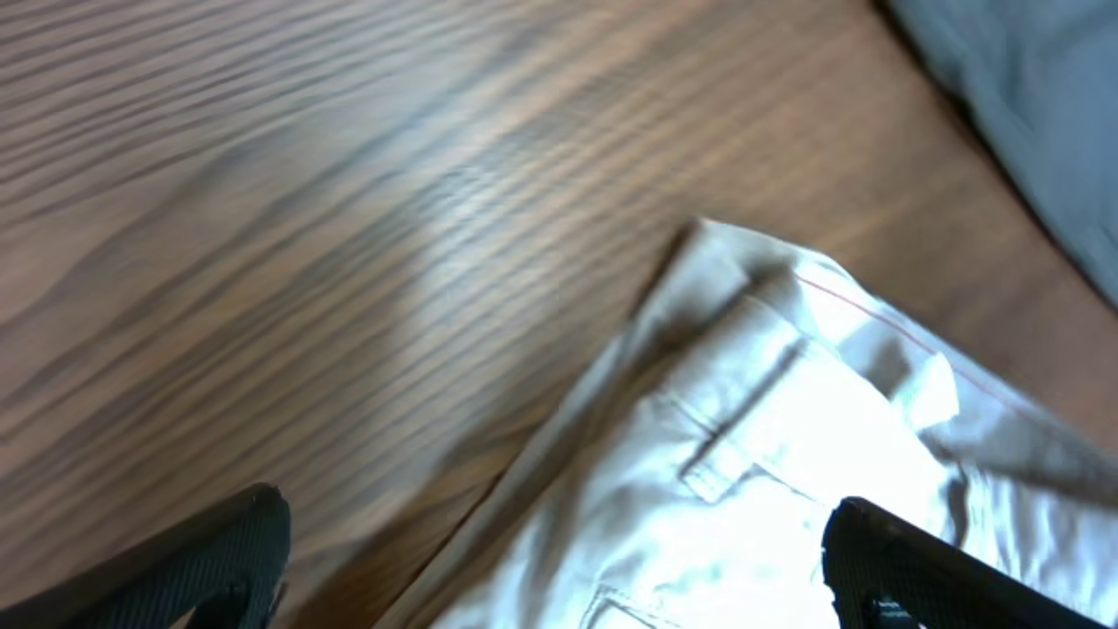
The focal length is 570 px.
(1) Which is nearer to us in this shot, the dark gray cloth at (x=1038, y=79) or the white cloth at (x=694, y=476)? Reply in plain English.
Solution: The white cloth is closer.
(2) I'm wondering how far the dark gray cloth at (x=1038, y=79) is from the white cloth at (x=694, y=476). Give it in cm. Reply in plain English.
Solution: Just about 23.6 cm.
